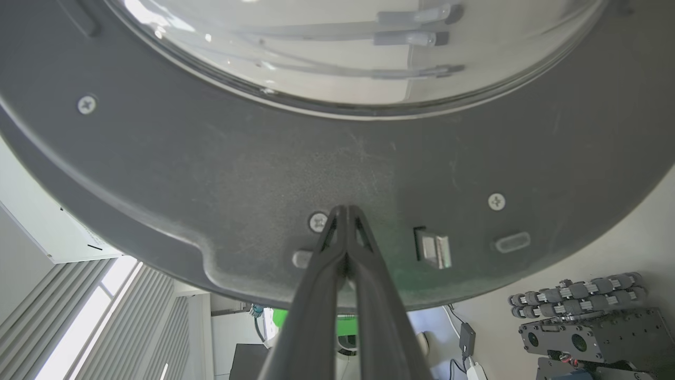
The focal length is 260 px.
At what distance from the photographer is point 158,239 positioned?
12.3 cm

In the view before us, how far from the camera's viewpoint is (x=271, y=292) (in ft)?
0.40

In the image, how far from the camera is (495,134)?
0.458ft

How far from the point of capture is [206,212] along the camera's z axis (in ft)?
0.42

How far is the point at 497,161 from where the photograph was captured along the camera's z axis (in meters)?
0.14

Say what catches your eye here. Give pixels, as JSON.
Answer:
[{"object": "latch", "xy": [435, 248]}]

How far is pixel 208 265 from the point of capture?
124mm

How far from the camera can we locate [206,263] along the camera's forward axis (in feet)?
0.41
